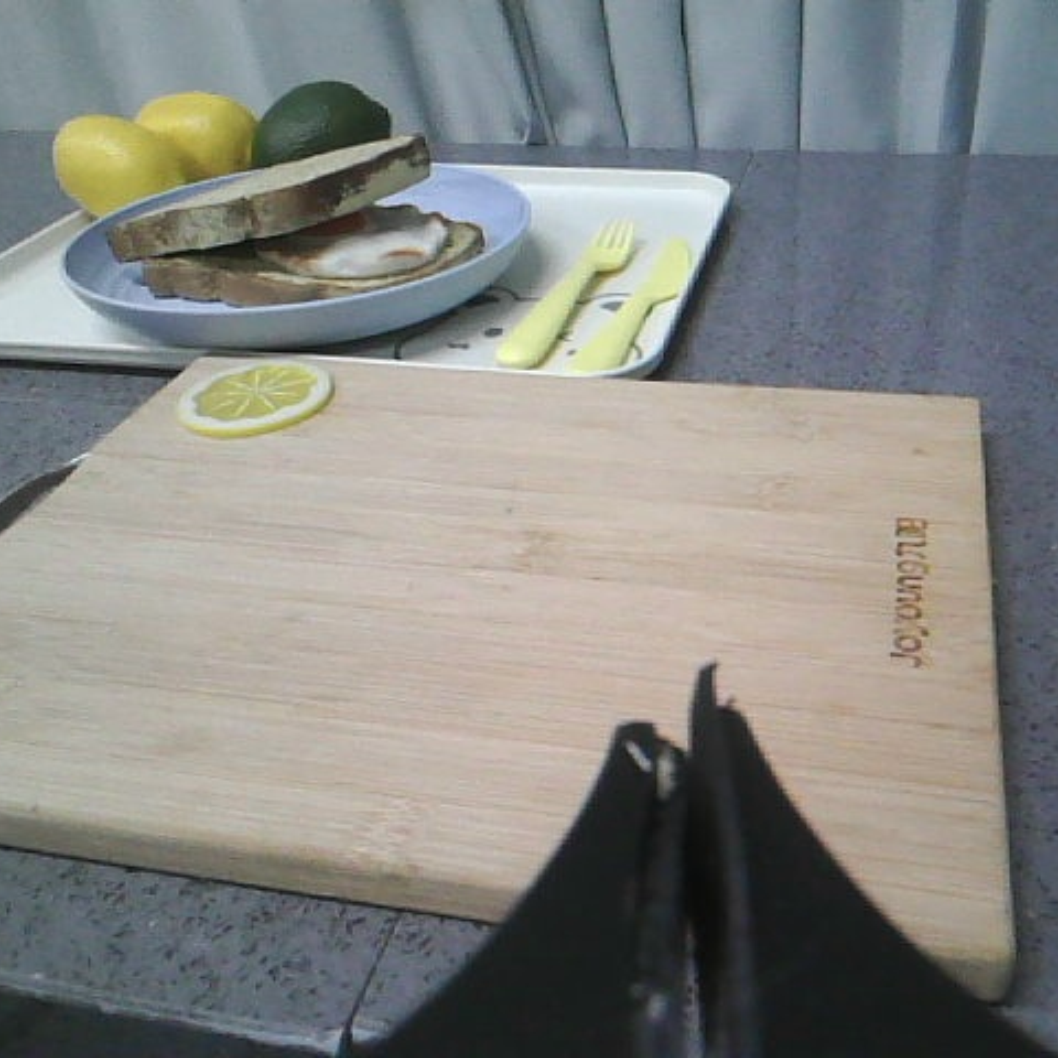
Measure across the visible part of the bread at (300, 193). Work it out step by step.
True size ≈ 15.8 cm
Edge pixels: (110, 240), (429, 162)
Apparent size = √((429 - 110)² + (240 - 162)²) = 328 px
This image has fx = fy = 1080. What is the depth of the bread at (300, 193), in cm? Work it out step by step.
Depth = focal length × true size / apparent size = 1080 × 15.8 / 328 = 52.0 cm
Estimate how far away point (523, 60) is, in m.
0.74
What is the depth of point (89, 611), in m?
0.33
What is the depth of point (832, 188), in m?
0.67
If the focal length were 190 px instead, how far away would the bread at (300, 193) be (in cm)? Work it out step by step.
Depth = focal length × true size / apparent size = 190 × 15.8 / 328 = 9.2 cm
